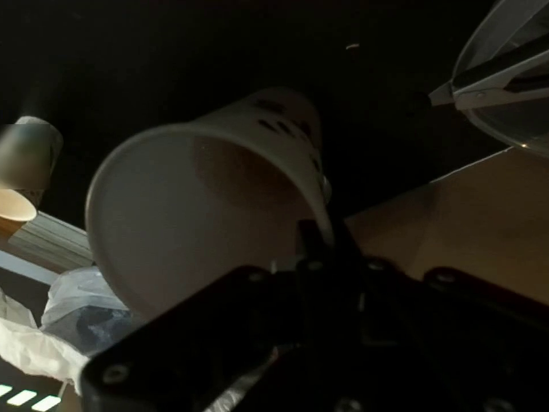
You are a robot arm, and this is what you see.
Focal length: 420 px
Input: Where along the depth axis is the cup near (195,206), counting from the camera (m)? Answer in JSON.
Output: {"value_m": 0.229}
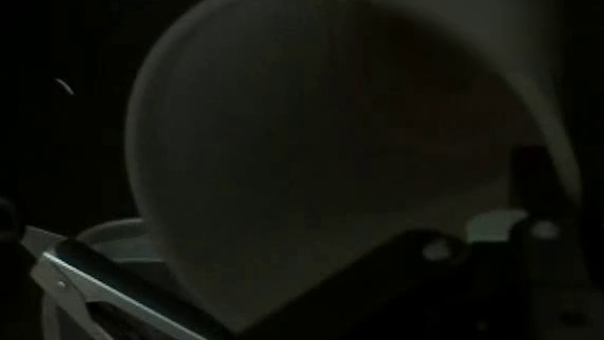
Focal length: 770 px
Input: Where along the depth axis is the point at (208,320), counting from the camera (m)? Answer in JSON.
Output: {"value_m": 0.336}
